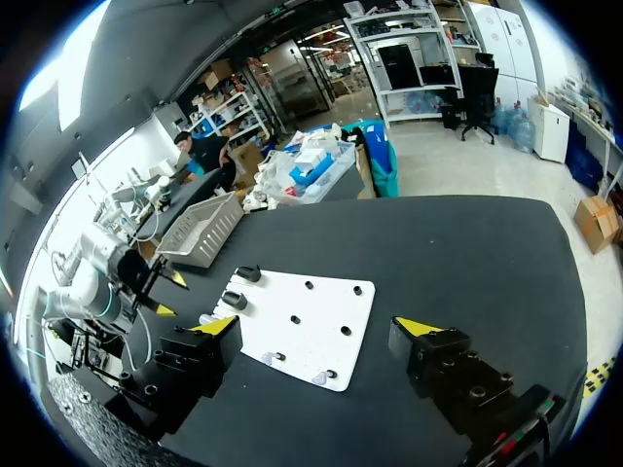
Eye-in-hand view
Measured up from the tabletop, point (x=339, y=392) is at zero centimetres.
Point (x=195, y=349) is twenty-two centimetres above the tabletop.
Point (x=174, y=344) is twenty-two centimetres above the tabletop.
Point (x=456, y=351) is eighteen centimetres above the tabletop.
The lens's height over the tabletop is twenty-six centimetres.
